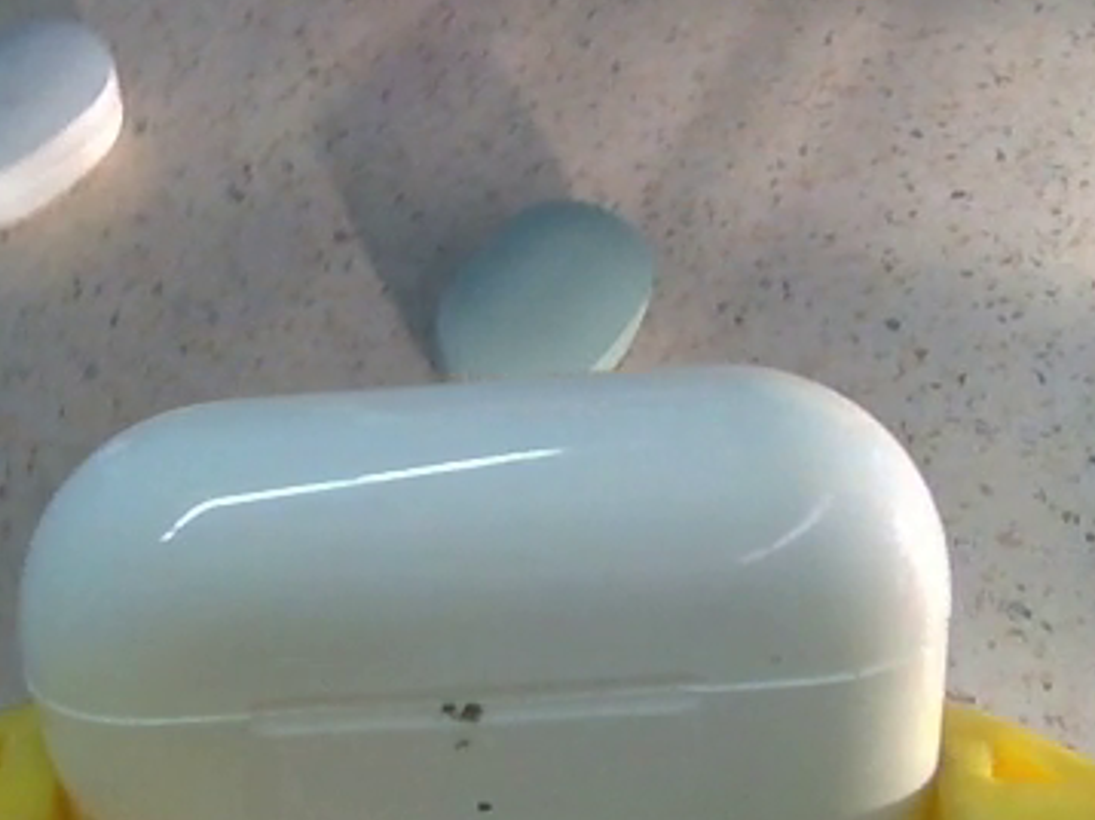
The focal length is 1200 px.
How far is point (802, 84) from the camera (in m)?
0.35
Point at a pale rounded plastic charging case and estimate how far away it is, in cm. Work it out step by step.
Pixel: (457, 686)
Endpoints: (41, 708), (942, 667)
Apparent span = √((942 - 41)² + (708 - 667)²) = 902 px
True span ≈ 5.3 cm
Depth = focal length × true span / apparent span = 1200 × 5.3 / 902 = 7.1 cm
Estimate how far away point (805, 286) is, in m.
0.31
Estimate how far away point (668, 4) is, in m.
0.36
